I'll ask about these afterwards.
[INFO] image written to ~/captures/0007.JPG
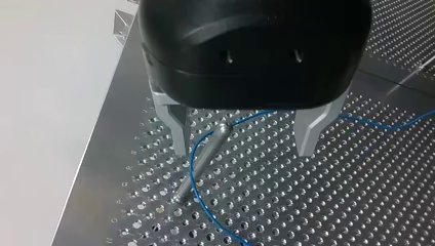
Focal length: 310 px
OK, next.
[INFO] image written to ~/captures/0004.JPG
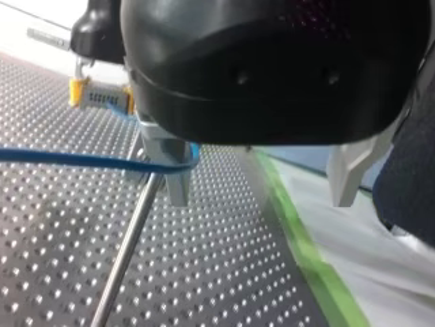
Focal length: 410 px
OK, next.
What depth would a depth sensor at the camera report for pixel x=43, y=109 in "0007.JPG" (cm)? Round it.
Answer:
Around 36cm
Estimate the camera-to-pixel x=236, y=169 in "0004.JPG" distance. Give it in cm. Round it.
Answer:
Around 67cm
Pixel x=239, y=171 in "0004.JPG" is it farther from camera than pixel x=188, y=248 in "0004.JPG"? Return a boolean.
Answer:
True
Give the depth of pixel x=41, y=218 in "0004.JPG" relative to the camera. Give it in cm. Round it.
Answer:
Around 34cm
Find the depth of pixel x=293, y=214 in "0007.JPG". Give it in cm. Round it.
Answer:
Around 40cm
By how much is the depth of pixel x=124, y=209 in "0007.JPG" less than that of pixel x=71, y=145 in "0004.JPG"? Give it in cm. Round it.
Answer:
17cm
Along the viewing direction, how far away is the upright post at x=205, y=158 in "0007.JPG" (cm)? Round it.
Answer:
Around 27cm
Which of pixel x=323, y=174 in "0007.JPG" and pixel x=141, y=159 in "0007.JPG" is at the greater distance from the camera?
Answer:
Pixel x=323, y=174 in "0007.JPG"
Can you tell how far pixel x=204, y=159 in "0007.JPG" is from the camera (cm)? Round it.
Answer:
Around 27cm
